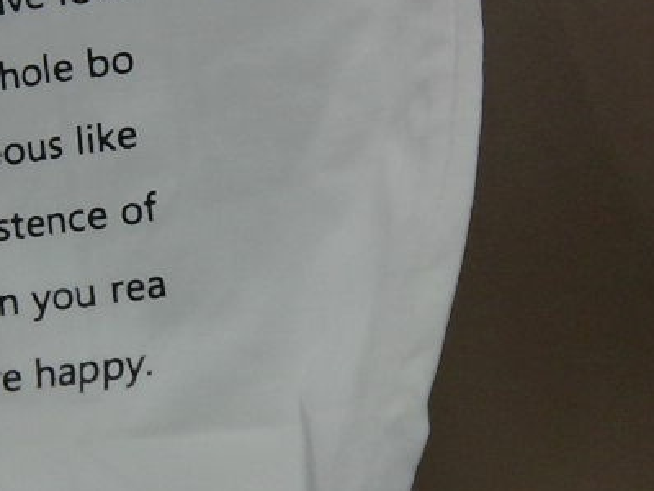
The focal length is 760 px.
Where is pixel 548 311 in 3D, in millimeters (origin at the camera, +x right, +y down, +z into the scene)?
(62, 18, 218)

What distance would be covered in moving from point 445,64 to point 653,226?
0.073 metres

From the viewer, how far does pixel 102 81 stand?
0.219 meters

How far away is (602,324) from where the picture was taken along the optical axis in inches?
8.55

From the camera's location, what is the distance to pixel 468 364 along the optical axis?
21.9cm

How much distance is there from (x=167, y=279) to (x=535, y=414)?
0.366 feet

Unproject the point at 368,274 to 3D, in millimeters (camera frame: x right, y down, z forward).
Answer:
(11, 8, 212)

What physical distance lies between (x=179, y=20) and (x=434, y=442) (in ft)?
0.468

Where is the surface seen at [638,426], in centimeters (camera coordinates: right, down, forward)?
(8.6, 5.0, 21.8)

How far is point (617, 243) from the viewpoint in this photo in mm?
216

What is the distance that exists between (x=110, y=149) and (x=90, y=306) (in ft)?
0.154

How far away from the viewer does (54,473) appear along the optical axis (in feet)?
0.728

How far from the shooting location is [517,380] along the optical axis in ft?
0.717

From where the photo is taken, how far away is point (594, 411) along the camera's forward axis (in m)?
0.218

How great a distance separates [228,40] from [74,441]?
0.126 meters

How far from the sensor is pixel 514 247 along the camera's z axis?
21.8cm

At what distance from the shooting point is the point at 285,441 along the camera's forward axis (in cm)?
21.7

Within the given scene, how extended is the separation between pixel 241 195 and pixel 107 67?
0.182ft
